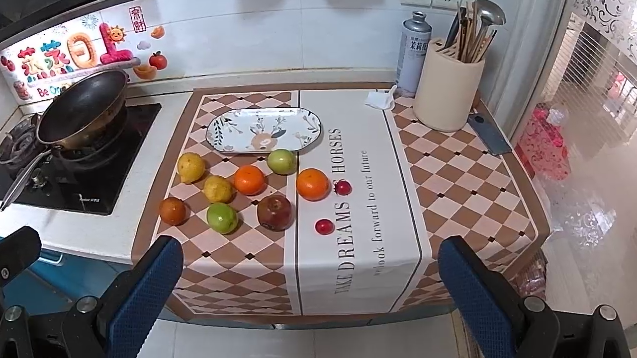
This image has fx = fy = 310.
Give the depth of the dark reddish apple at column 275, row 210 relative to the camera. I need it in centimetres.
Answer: about 52.8 centimeters
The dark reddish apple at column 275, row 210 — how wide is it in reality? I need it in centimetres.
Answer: about 6.4 centimeters
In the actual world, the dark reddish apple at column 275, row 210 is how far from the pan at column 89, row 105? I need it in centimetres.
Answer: about 67.0 centimeters
